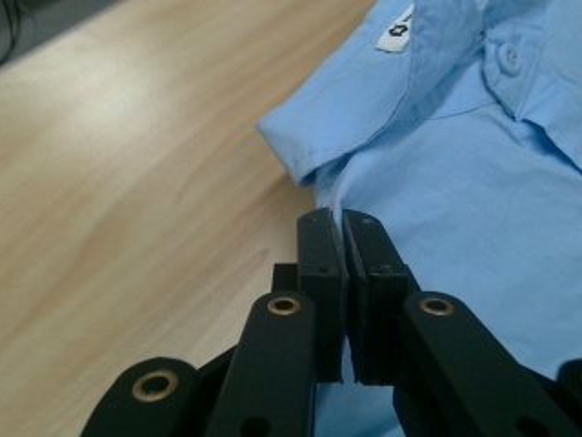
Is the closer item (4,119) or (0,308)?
(0,308)

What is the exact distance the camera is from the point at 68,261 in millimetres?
183

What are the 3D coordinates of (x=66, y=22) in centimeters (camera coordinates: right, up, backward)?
(-79.5, 69.3, -140.7)

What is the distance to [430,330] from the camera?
62 millimetres

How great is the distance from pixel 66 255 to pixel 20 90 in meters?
0.133

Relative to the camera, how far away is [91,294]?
0.174 meters

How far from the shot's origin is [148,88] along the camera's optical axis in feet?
0.797

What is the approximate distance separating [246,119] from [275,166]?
0.128 ft

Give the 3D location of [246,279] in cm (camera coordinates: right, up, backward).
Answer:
(-1.9, -2.7, -17.3)

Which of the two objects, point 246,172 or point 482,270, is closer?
point 482,270

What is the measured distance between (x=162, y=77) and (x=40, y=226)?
114mm

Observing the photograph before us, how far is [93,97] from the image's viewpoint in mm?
242

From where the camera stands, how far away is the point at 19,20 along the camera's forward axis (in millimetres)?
1429

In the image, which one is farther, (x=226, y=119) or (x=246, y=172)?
(x=226, y=119)

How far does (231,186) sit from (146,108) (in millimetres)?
81

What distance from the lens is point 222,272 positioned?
0.176 meters

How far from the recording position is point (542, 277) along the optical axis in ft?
0.497

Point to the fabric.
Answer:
(497, 210)
